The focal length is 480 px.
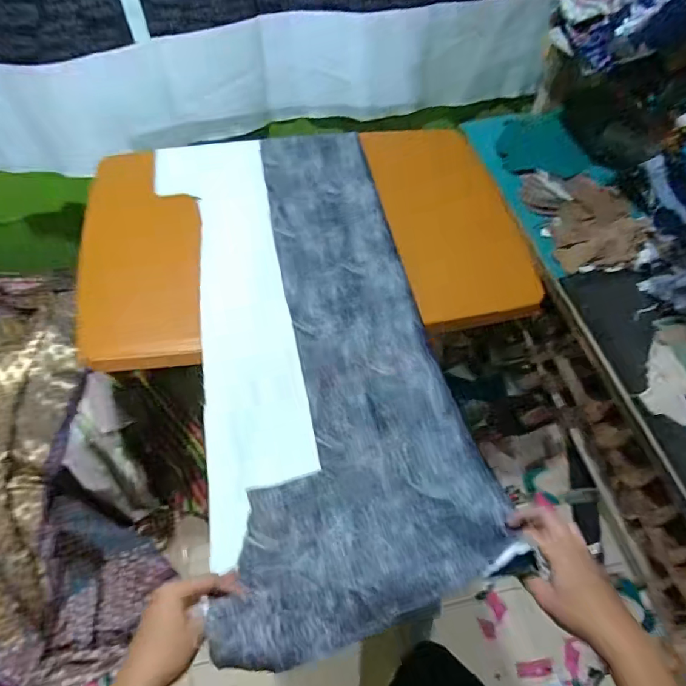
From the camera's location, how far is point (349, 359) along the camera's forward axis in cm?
69.8

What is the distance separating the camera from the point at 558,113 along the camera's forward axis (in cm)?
124.1

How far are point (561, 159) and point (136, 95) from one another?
0.958 metres

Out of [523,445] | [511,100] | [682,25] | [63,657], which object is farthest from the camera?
[523,445]

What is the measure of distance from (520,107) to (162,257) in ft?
3.357

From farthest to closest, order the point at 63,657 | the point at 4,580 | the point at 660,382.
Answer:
the point at 63,657, the point at 4,580, the point at 660,382

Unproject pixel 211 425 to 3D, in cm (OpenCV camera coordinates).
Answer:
(-16.6, 10.5, 60.1)

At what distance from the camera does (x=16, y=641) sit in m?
0.988

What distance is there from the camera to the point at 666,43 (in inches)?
28.37

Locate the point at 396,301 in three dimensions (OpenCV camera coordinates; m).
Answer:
(0.083, -0.065, 0.747)

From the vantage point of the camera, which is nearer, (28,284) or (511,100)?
(28,284)

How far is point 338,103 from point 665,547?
1185 mm

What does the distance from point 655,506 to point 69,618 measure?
124.8 centimetres

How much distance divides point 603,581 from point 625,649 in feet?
0.171

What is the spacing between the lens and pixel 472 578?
42.2cm

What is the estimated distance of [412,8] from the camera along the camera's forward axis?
3.369 feet

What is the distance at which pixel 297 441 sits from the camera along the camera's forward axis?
0.606 metres

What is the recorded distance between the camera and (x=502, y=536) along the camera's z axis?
1.610 ft

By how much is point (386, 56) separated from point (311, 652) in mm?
1150

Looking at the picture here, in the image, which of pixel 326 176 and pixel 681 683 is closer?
pixel 326 176

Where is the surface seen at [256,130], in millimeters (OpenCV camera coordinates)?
(-205, -504, 1138)

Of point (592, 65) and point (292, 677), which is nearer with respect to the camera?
point (592, 65)

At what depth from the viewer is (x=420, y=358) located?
684 millimetres
